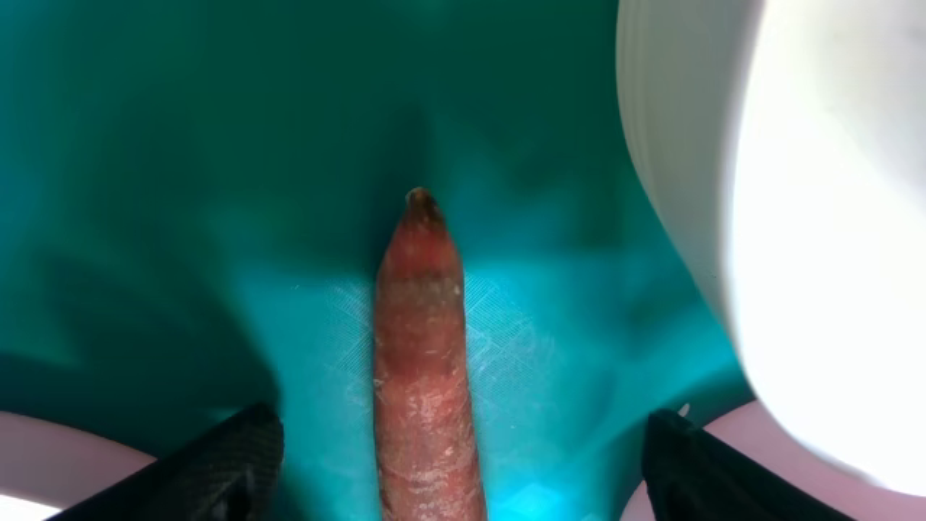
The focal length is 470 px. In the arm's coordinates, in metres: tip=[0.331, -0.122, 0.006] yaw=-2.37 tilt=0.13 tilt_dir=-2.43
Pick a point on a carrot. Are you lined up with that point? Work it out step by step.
Carrot: pixel (426, 433)
Going straight down, the gripper lands at: (459, 427)
Error right in the picture ≈ -0.007 m
Error up in the picture ≈ 0.007 m
Picture right, in the arm's axes = (cos(yaw), sin(yaw)) = (cos(-2.37), sin(-2.37)) = (-0.717, -0.697)
Picture up, in the arm's axes = (-sin(yaw), cos(yaw)) = (0.697, -0.717)
Move = error right × picture right + error up × picture up = -0.007 × (-0.717, -0.697) + 0.007 × (0.697, -0.717) = (0.010, 0.000) m
Target = tip + move = (0.331, -0.122) + (0.010, 0.000) = (0.341, -0.122) m
Length of the move = √(0.010² + 0.000²) = 0.010 m
Lined up (within 0.02 m)? 0.010 < 0.02, so yes
